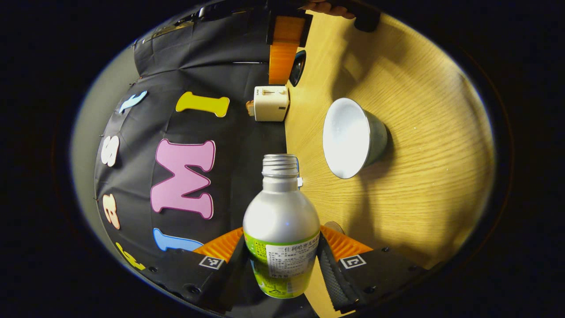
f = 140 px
point 175,220 vs point 163,145 farther: point 163,145
camera range to point 212,111 (cm): 56.0
sensor-to-point 189,164 distance (cm): 50.6
estimated 3D distance, point 163,145 to point 189,164 (cm): 19.8
